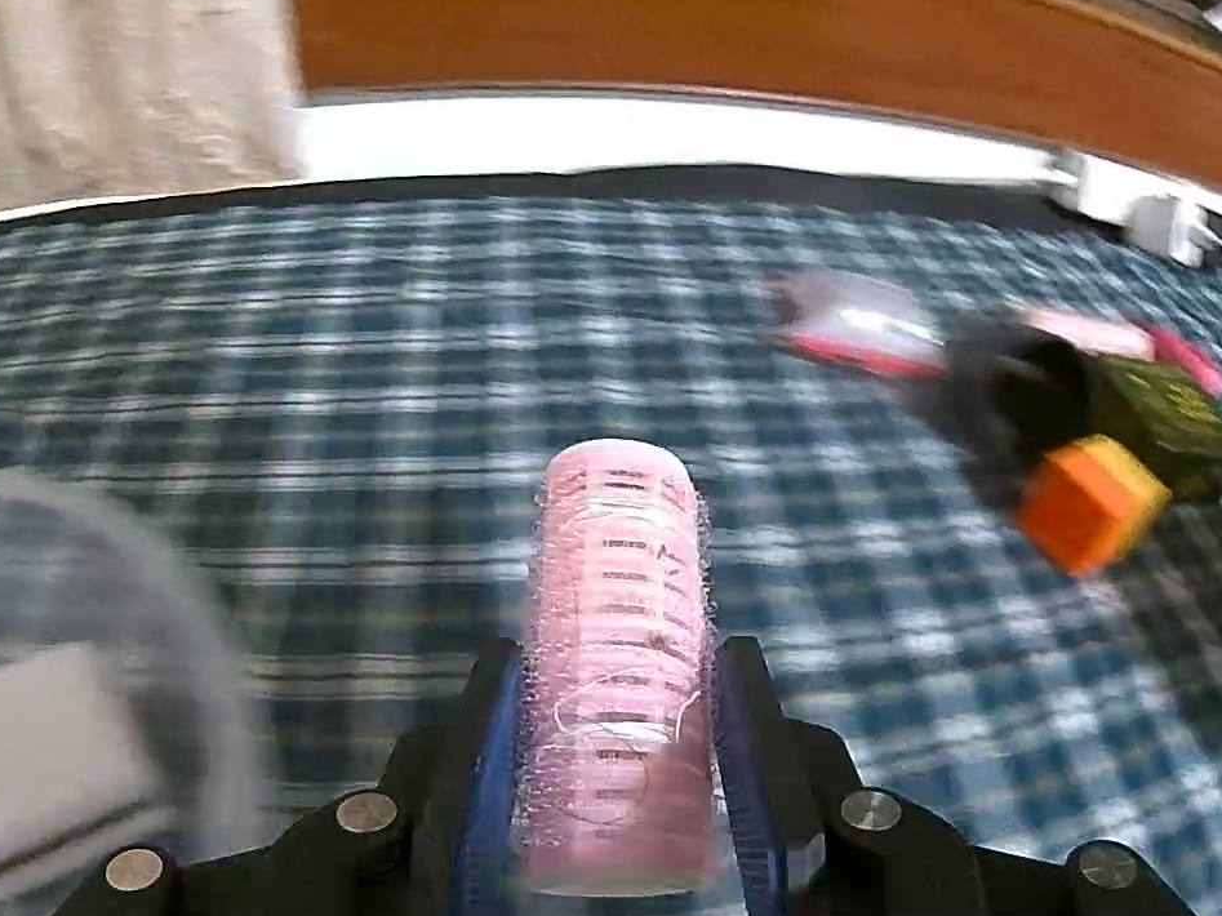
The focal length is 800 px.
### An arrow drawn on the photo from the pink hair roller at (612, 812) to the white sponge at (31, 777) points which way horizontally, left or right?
Left

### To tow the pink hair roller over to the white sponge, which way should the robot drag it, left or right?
Left

